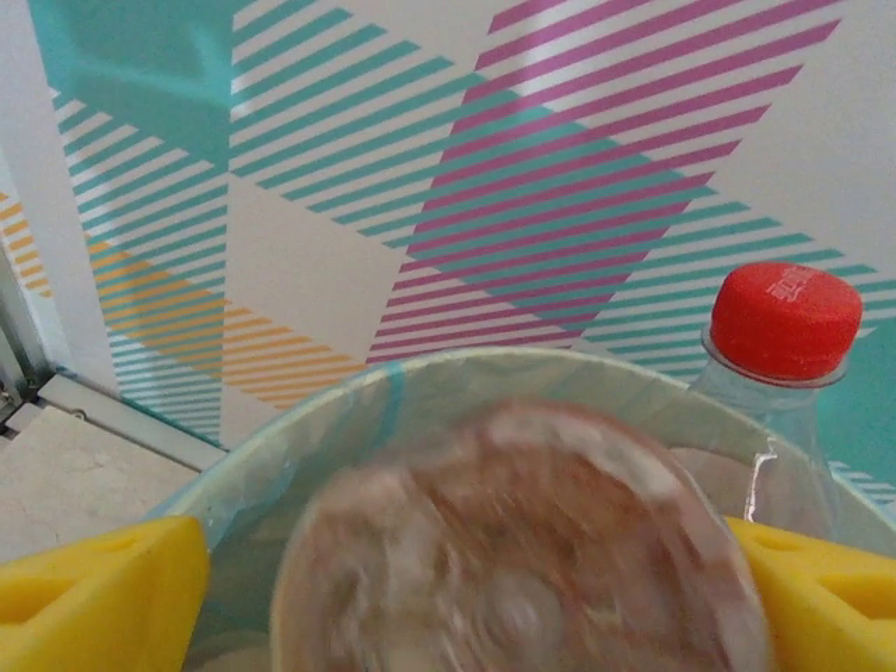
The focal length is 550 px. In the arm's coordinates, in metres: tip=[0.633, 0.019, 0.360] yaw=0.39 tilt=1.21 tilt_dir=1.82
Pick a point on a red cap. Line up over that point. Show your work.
Red cap: at (786, 318)
Going straight down, the gripper lands at: (444, 545)
Offset right in the image ≈ 0.073 m
Offset up in the image ≈ 0.050 m
Image right, in the arm's axes = (cos(yaw), sin(yaw)) = (cos(0.39), sin(0.39)) = (0.925, 0.380)
Image up, in the arm's axes = (-sin(yaw), cos(yaw)) = (-0.380, 0.925)
Move = offset right × image right + offset up × image up = 0.073 × (0.925, 0.380) + 0.050 × (-0.380, 0.925) = (0.049, 0.074) m
Target = tip + move = (0.633, 0.019) + (0.049, 0.074) = (0.682, 0.093) m
Distance to move = √(0.049² + 0.074²) = 0.089 m
Lined up to begin with (within 0.02 m)? 0.089 ≥ 0.02, so no
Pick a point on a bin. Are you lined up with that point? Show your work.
Bin: at (249, 497)
Going straight down, the gripper lands at: (444, 545)
Offset right in the image ≈ -0.034 m
Offset up in the image ≈ 0.024 m
Image right, in the arm's axes = (cos(yaw), sin(yaw)) = (cos(0.39), sin(0.39)) = (0.925, 0.380)
Image up, in the arm's axes = (-sin(yaw), cos(yaw)) = (-0.380, 0.925)
Move = offset right × image right + offset up × image up = -0.034 × (0.925, 0.380) + 0.024 × (-0.380, 0.925) = (-0.041, 0.009) m
Target = tip + move = (0.633, 0.019) + (-0.041, 0.009) = (0.592, 0.028) m
Distance to move = √((-0.041)² + 0.009²) = 0.042 m
Lined up (within 0.02 m)? 0.042 ≥ 0.02, so no
